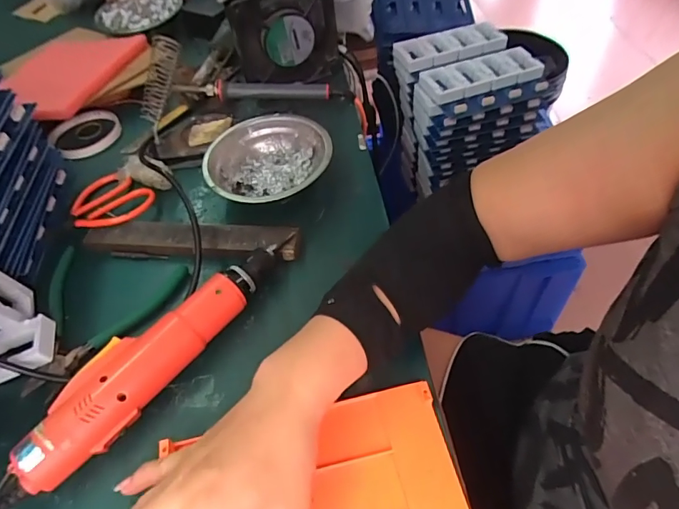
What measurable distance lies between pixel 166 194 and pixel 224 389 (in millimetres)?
243

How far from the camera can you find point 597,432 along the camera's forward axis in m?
0.238

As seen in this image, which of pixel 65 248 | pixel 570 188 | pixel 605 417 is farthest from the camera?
pixel 65 248

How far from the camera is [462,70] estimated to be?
2.183 feet

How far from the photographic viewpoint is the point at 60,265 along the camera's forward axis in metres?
0.443

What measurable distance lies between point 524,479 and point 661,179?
0.860 ft

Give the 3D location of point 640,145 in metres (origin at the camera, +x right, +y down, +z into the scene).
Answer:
(0.160, -0.058, 0.245)

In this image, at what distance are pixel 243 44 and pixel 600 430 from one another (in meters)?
0.524

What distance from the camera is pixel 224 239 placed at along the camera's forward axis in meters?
0.435

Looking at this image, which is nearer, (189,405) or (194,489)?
(194,489)

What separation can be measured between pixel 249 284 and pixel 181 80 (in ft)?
1.187

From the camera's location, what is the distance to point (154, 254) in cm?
44.4

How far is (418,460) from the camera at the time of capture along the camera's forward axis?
0.312 metres

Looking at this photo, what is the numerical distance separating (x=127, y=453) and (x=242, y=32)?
0.453 metres

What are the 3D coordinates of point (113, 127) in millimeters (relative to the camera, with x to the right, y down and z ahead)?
(-289, -162, 589)

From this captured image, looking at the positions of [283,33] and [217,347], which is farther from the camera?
[283,33]

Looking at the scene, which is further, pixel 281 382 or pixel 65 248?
pixel 65 248

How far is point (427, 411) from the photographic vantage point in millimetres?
324

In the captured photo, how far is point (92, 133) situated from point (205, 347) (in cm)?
38.1

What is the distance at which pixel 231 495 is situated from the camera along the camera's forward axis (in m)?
0.251

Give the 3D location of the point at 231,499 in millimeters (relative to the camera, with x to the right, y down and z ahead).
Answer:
(-59, 133, 250)

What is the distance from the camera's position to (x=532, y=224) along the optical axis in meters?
0.325

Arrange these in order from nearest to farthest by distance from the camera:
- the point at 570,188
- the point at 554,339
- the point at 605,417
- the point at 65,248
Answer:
the point at 605,417 → the point at 570,188 → the point at 65,248 → the point at 554,339
